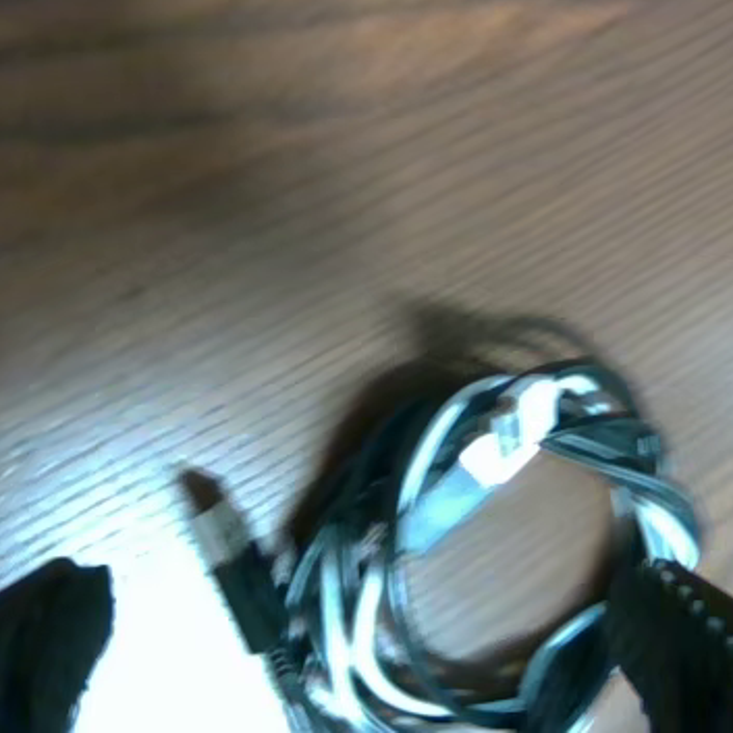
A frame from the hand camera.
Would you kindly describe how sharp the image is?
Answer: Rather blurry and soft.
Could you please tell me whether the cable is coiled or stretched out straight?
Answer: The cable is coiled into a loop.
how far is the spot near (225, 551) in front of gripper along the direction its pointing
Answer: Around 52 millimetres
Is the spot near (225, 551) right of the gripper or left of it?
Answer: Left
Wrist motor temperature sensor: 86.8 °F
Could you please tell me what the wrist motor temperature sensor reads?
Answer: 86.8 °F
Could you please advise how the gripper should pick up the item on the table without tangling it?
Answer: Grasp several strands of the bundle together and lift gently, rather than pulling on a single loose end.
